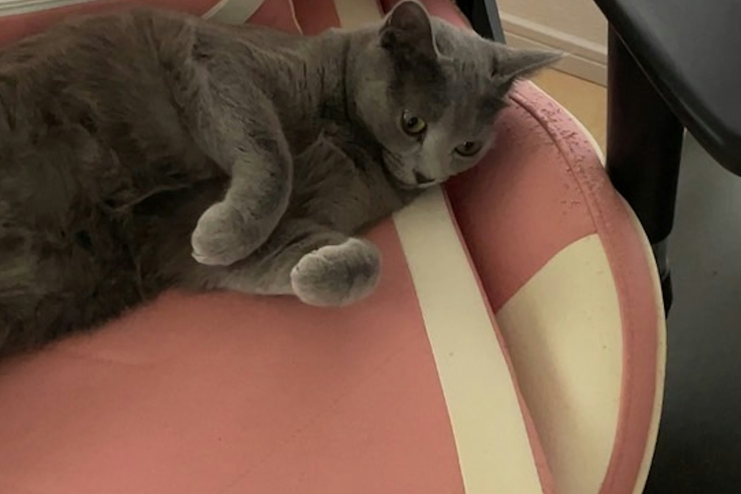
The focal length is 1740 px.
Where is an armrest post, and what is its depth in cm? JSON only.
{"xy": [642, 149], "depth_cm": 96.8}
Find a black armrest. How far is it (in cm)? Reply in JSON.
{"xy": [673, 44], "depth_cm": 87.7}
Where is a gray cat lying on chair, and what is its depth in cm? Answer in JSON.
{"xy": [70, 205], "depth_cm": 101.1}
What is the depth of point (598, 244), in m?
0.983
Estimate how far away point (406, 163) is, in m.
1.050
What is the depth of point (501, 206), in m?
1.052
